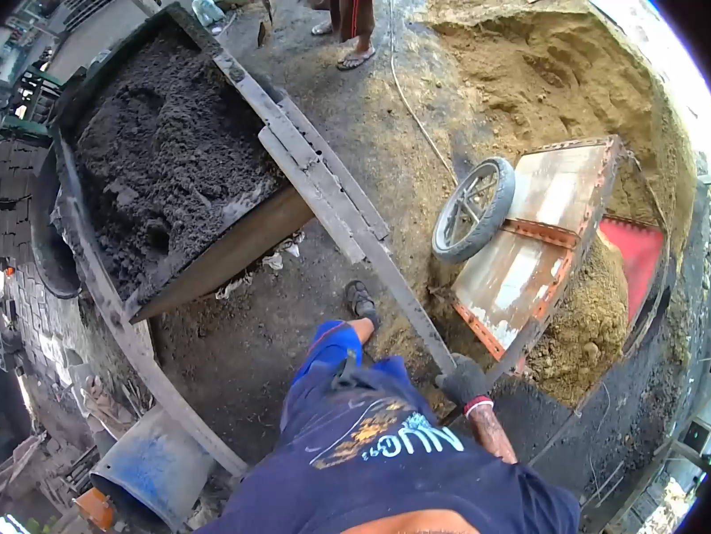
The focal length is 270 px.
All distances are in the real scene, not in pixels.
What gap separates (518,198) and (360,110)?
92.6 cm

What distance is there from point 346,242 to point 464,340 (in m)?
1.171

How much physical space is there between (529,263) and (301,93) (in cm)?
137.1

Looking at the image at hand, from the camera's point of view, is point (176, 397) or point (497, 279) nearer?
point (176, 397)

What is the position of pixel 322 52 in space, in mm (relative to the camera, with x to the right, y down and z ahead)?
(-165, -1284, 1255)

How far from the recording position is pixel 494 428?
15.46 inches

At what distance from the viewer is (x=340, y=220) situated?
455mm

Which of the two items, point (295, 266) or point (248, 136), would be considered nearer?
point (248, 136)

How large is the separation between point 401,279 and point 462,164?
117.0 cm

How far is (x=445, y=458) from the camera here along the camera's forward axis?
0.196m

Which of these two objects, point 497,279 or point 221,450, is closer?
point 221,450

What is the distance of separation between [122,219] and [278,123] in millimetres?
433

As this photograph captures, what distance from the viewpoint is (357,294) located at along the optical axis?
1267mm

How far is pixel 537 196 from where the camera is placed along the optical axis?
0.776m

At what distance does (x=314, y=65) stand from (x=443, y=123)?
81.3 cm

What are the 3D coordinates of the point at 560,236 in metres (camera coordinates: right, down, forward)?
(0.569, -0.094, 0.596)

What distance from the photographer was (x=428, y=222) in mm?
1331

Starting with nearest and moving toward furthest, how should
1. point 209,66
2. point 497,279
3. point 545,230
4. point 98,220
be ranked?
point 209,66
point 98,220
point 545,230
point 497,279

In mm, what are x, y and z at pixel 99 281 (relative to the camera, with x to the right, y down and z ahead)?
(-575, 23, 413)

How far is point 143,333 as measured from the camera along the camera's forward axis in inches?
48.19

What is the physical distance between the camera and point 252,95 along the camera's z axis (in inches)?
16.57

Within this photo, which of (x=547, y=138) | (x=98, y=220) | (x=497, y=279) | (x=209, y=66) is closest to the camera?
(x=209, y=66)

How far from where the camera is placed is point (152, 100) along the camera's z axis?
428mm
